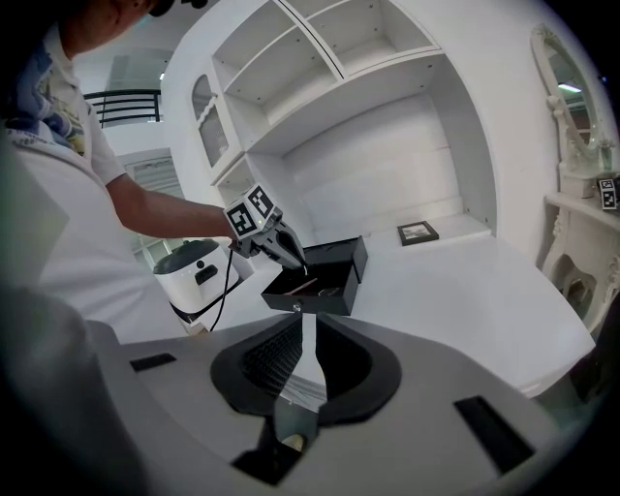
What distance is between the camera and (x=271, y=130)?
397 mm

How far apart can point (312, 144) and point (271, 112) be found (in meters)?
0.29

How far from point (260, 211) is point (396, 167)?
1.765 ft

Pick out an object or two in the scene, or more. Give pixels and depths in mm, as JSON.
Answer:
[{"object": "thin brown stick", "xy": [301, 284], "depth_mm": 441}]

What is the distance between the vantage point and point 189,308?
70.9 cm

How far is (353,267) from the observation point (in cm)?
33.3

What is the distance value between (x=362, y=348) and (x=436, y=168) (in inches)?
26.15

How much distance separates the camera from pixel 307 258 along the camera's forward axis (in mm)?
475

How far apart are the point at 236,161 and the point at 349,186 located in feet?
1.56

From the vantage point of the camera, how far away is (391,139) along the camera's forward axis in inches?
17.56

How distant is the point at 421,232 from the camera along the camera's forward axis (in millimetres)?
406

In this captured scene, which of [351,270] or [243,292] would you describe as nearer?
[351,270]

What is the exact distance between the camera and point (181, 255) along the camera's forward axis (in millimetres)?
741

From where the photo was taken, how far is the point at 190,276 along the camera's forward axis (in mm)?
745

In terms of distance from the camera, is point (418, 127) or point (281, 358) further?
point (418, 127)

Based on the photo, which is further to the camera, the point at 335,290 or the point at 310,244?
the point at 310,244

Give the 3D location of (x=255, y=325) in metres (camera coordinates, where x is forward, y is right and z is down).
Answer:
(0.080, -0.034, 0.050)

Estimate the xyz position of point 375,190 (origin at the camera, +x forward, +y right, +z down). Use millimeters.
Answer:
(556, 265, -222)
